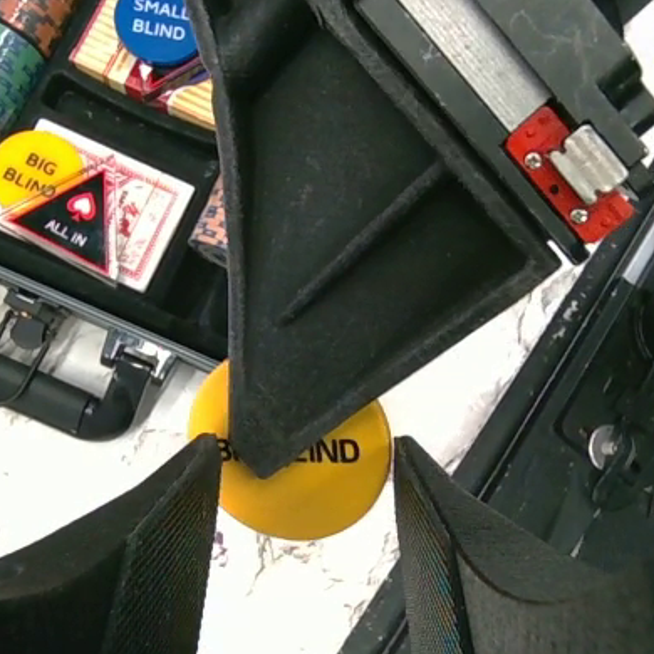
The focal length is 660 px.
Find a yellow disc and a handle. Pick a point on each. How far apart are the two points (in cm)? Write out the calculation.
Yellow disc: at (31, 161), depth: about 34.3 cm
Handle: at (4, 383), depth: about 33.9 cm
Gap across the image: about 11.7 cm
Depth gap = 34.3 - 33.9 = 0.4 cm
Distance = sqrt(gap across the image^2 + depth gap^2) = sqrt(11.7^2 + 0.4^2) = 11.7 cm
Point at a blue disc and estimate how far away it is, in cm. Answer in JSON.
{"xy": [153, 24], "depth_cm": 34.6}
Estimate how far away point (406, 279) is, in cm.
12.2
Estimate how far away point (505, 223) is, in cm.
10.1
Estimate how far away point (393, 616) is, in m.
0.379
